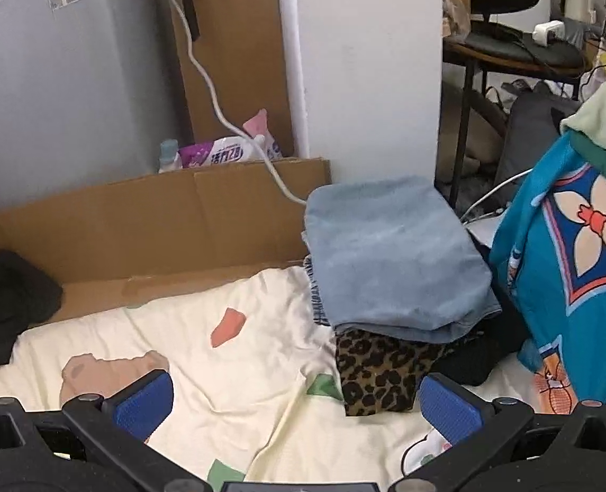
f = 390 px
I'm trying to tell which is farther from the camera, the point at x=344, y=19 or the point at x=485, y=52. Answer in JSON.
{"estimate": "point at x=485, y=52"}

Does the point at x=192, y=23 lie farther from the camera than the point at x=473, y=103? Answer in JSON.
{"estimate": false}

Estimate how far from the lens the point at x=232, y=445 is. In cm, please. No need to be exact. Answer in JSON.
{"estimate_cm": 47}

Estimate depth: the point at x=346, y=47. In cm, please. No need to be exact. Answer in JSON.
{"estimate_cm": 58}

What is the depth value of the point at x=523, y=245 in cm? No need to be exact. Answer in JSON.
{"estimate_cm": 50}

